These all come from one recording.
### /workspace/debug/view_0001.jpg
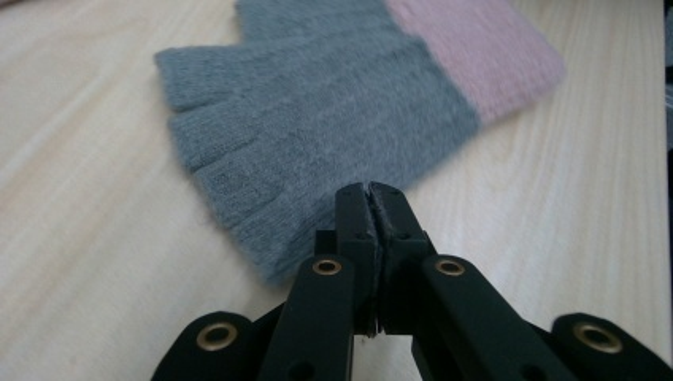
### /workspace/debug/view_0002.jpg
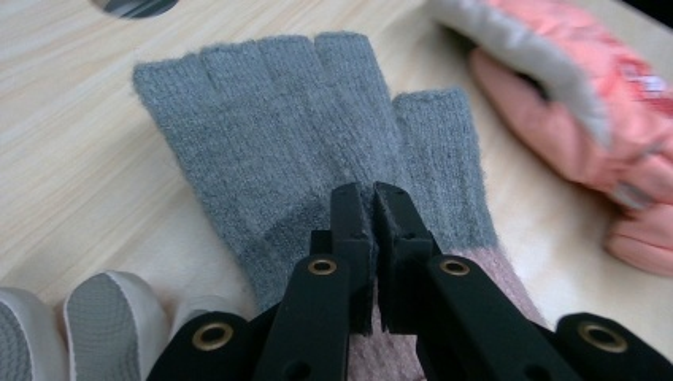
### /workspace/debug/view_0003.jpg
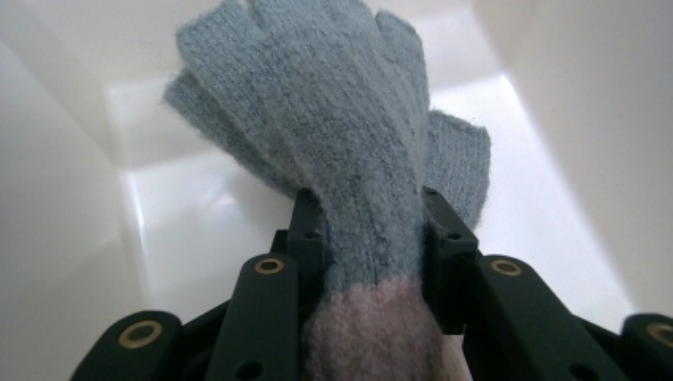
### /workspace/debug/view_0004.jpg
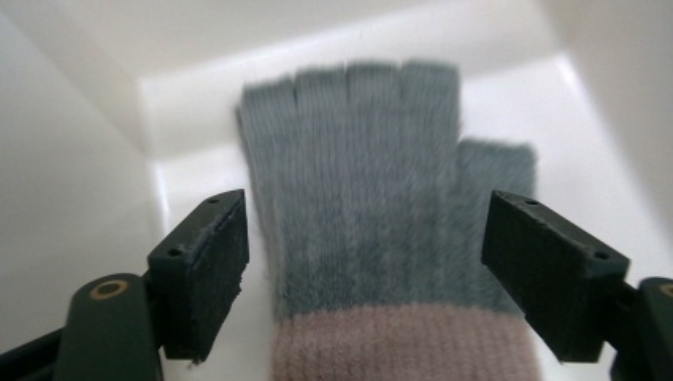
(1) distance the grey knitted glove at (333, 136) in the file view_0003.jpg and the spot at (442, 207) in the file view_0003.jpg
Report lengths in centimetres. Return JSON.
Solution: {"answer_cm": 3.5}
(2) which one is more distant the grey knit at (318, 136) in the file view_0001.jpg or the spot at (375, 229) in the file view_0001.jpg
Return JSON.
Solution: {"answer": "grey knit at (318, 136) in the file view_0001.jpg"}
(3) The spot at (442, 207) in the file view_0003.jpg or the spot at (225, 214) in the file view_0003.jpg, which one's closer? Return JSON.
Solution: {"answer": "spot at (442, 207) in the file view_0003.jpg"}
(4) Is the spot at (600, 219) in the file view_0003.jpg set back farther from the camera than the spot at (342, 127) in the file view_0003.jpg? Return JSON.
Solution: {"answer": true}
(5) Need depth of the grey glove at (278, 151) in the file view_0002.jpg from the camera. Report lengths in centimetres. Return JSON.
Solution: {"answer_cm": 12.4}
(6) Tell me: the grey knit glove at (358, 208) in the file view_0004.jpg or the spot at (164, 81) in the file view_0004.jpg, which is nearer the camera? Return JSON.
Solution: {"answer": "grey knit glove at (358, 208) in the file view_0004.jpg"}
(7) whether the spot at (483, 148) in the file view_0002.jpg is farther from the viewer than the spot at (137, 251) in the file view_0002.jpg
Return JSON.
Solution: {"answer": true}
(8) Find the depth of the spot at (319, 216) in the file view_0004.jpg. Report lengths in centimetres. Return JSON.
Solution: {"answer_cm": 14.5}
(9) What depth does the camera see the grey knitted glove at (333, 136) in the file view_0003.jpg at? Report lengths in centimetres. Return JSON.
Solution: {"answer_cm": 9.2}
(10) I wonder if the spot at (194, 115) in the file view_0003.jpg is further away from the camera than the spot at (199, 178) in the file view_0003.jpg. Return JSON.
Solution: {"answer": false}
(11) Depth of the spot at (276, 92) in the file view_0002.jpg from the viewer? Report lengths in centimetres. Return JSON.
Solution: {"answer_cm": 12.9}
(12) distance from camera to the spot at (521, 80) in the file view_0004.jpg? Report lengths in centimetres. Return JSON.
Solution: {"answer_cm": 16.6}
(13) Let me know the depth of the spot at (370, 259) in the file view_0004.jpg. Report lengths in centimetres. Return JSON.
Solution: {"answer_cm": 13.9}
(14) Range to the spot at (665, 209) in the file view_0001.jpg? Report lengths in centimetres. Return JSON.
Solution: {"answer_cm": 13.8}
